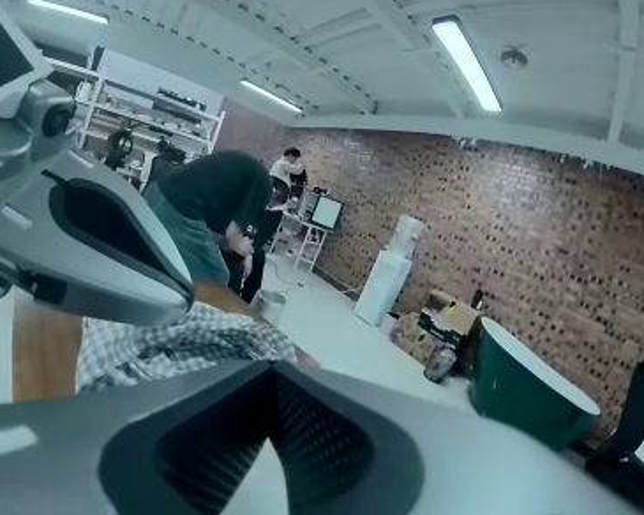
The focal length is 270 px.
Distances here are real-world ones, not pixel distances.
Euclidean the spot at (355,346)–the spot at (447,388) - 81 cm
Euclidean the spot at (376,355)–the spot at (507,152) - 242 cm
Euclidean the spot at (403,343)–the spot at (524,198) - 185 cm
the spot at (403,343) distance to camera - 254 cm
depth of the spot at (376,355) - 218 cm
